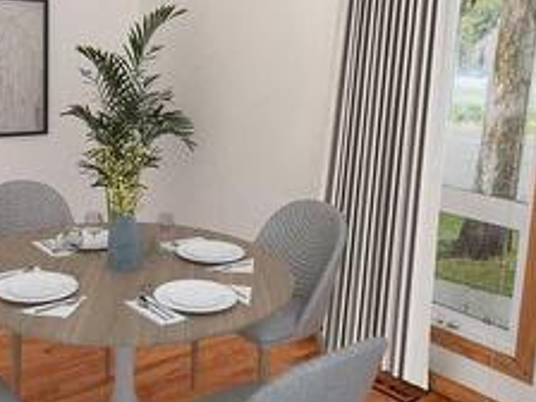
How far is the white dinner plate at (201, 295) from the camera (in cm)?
199.2
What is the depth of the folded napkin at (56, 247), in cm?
245.8
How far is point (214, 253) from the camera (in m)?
2.408
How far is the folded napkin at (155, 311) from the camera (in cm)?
189.7
